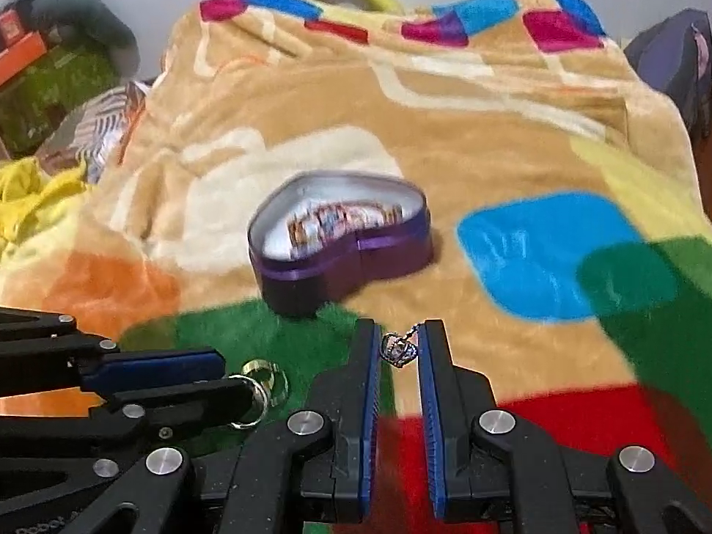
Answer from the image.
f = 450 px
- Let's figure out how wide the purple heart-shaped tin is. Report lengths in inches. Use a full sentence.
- The real-world width of the purple heart-shaped tin is close to 4 in.
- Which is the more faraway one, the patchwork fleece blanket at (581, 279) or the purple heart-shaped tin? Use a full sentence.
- In terms of distance to the camera, between the patchwork fleece blanket and the purple heart-shaped tin the larger belongs to the purple heart-shaped tin.
